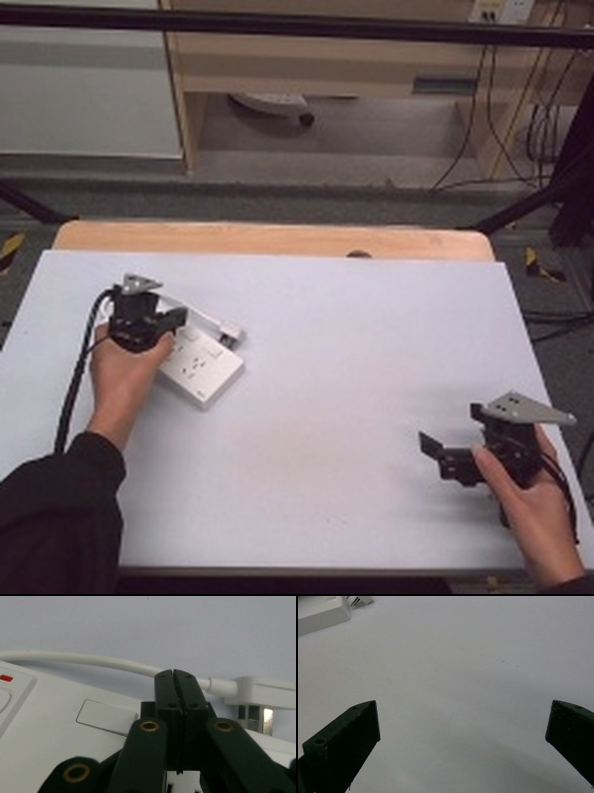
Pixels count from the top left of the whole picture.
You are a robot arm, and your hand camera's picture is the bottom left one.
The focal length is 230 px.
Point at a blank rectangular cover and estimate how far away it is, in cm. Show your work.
Position in the image: (104, 717)
Edge pixels: (103, 730), (110, 705)
Size in the image = √((110 - 103)² + (730 - 705)²) = 26 px
Physical size ≈ 1.3 cm
Distance from the camera = focal length × physical size / size in the image = 230 × 1.3 / 26 = 11.5 cm
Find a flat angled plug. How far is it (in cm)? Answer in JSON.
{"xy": [263, 693], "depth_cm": 13.2}
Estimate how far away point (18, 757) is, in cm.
10.2
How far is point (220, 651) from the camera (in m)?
0.194
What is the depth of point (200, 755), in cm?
7.9
